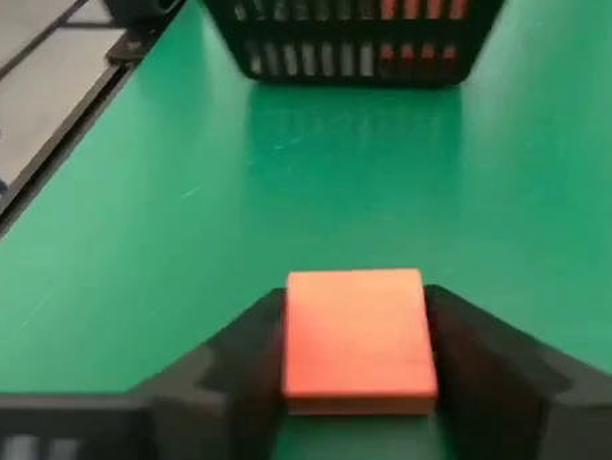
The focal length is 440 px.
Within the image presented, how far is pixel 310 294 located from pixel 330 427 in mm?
29

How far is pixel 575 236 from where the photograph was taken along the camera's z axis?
0.368 feet

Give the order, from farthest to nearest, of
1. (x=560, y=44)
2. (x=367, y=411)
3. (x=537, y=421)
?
1. (x=560, y=44)
2. (x=367, y=411)
3. (x=537, y=421)

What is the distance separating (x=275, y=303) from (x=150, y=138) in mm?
91

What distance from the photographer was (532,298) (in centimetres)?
10.4

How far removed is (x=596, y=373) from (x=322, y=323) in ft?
0.17

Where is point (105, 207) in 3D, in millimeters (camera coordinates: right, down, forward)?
(-63, -7, 136)

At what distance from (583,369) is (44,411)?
68 millimetres

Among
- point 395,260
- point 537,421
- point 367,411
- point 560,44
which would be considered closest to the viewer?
point 537,421

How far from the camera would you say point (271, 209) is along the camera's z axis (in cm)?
12.9

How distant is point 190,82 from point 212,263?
0.09 metres

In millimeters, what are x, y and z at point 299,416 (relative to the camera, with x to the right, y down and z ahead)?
(-2, 41, 96)

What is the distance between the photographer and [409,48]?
14.8 centimetres

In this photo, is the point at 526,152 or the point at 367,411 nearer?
the point at 367,411

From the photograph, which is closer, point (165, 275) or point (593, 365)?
point (593, 365)

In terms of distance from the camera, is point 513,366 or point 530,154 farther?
point 530,154

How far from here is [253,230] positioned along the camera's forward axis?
0.409ft

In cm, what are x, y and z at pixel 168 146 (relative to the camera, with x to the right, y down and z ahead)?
(-4.8, -2.9, 15.0)

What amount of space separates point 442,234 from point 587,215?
39 millimetres

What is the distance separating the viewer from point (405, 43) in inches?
5.79

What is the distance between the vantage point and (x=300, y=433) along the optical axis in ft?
0.31

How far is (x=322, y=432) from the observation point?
0.306 feet

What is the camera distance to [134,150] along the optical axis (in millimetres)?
151
